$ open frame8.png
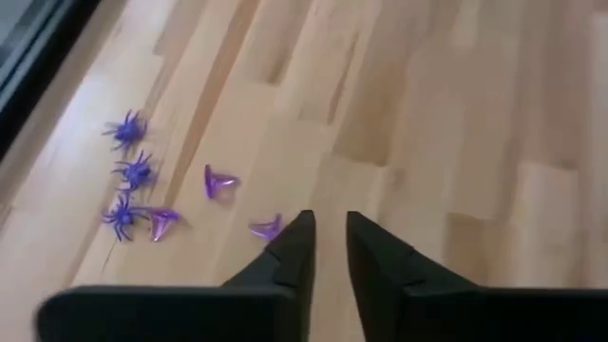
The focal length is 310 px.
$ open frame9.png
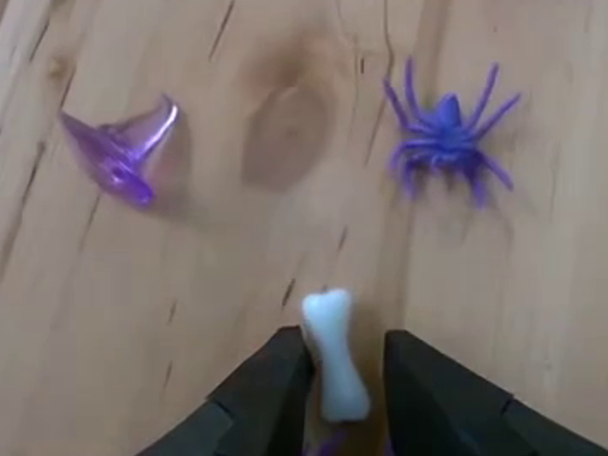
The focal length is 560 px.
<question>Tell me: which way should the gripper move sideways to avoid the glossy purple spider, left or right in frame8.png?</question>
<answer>Right</answer>
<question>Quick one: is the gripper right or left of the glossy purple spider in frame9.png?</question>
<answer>Left</answer>
